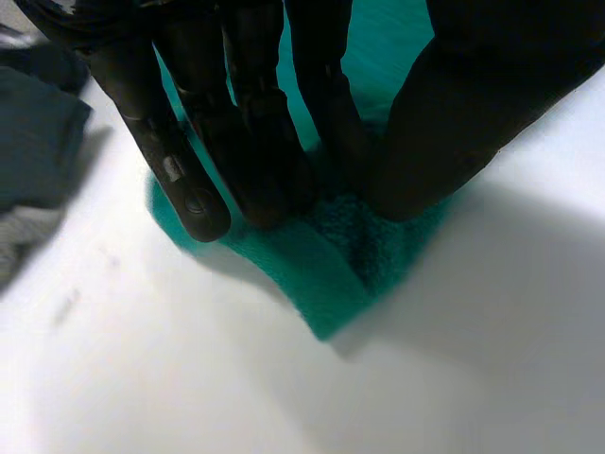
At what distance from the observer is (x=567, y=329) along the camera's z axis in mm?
127

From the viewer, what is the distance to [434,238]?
0.494 ft

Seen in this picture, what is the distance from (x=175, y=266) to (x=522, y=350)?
0.17m

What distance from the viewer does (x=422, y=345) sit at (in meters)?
0.14

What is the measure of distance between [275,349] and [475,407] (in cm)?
8.1

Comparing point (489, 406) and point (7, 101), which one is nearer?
point (489, 406)

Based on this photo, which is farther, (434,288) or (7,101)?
(7,101)

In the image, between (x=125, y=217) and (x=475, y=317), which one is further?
(x=125, y=217)

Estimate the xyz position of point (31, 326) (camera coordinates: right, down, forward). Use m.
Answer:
(-0.183, 0.065, 0.247)

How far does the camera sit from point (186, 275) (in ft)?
0.66

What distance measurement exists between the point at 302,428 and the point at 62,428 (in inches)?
5.58

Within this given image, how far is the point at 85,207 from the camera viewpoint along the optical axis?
275 millimetres

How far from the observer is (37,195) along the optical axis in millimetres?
273

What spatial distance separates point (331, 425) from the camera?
142mm

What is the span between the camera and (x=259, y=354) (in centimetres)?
16.6

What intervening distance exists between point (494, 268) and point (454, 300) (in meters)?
0.02

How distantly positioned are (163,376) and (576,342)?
17.6 centimetres

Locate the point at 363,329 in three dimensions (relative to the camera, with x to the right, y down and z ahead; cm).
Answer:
(2.4, 4.0, 14.9)

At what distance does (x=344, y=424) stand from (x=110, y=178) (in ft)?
0.79

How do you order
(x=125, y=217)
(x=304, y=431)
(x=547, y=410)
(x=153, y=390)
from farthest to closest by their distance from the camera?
(x=125, y=217) → (x=153, y=390) → (x=304, y=431) → (x=547, y=410)

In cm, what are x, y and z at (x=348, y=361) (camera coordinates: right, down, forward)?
(1.8, 5.3, 14.8)

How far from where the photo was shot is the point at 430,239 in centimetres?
15.1

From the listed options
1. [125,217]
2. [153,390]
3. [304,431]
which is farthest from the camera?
[125,217]
